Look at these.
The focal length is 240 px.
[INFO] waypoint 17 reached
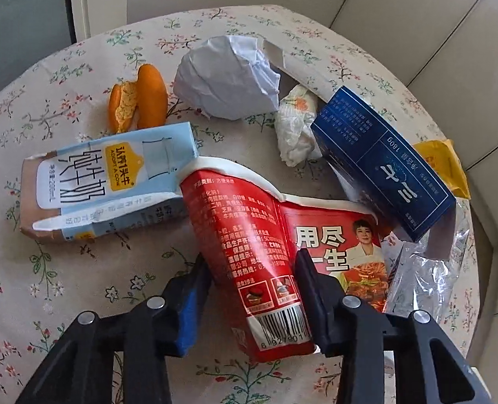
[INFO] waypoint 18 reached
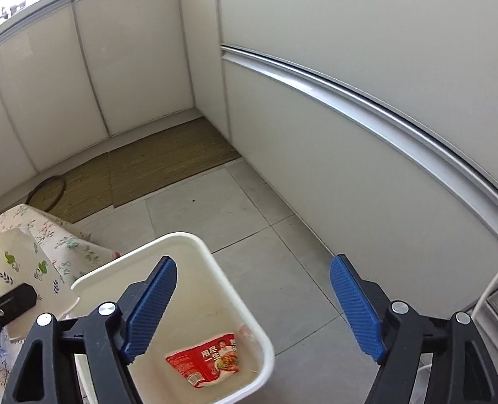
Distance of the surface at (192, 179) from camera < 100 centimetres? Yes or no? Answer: Yes.
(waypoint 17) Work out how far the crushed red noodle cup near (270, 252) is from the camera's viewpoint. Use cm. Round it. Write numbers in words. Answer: Nine centimetres.
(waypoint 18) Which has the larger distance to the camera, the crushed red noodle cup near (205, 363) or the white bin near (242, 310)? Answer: The crushed red noodle cup.
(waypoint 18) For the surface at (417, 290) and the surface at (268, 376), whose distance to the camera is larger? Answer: The surface at (417, 290).
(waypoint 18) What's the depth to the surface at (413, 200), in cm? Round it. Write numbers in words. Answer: Twenty-four centimetres.
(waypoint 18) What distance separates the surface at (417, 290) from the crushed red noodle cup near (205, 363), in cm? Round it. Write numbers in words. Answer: Thirty-seven centimetres.
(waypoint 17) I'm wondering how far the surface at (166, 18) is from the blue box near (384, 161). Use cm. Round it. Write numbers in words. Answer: Thirty-two centimetres.
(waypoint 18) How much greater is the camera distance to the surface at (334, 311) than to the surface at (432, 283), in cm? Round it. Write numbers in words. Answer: Twenty-three centimetres.
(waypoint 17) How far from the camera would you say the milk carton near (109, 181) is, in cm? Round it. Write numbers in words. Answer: Twelve centimetres.
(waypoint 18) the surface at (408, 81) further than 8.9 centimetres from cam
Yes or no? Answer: Yes.
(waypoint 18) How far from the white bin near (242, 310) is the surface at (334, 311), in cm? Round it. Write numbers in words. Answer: Thirty-three centimetres.
